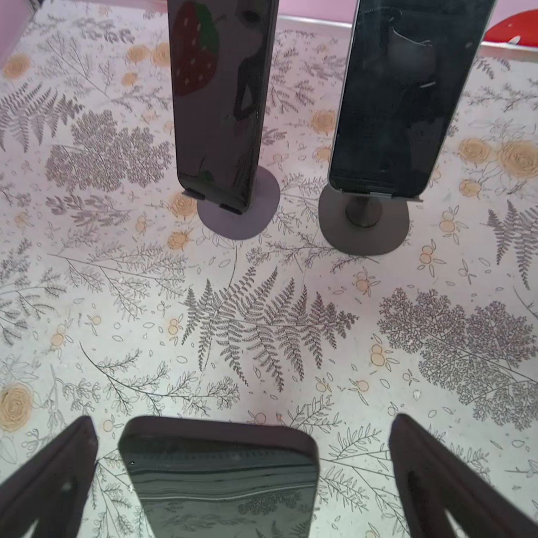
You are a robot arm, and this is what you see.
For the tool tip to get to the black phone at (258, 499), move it 0.7 centimetres to the right, 4.1 centimetres down and 0.3 centimetres forward.
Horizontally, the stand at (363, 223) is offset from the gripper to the right.
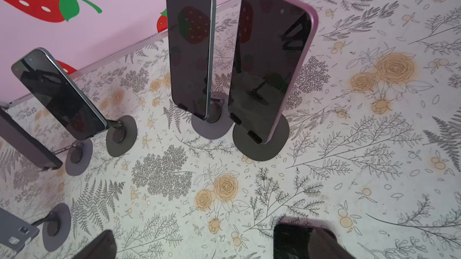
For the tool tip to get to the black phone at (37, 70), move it 26.5 centimetres to the left, 2.5 centimetres up and 25.2 centimetres forward.
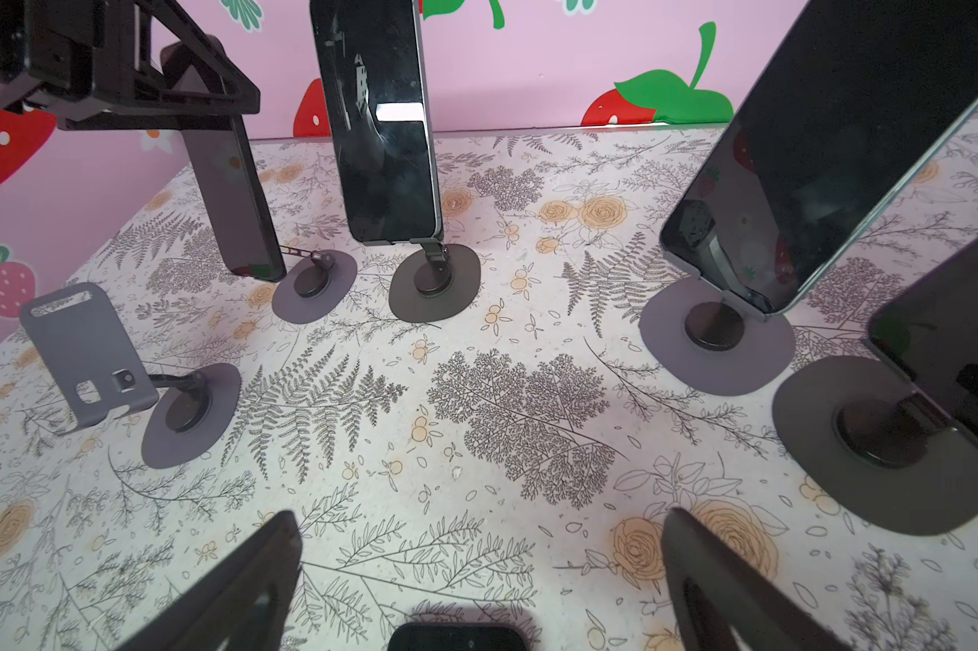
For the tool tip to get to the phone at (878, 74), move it 15.6 centimetres to the right, 10.3 centimetres up and 10.5 centimetres forward.
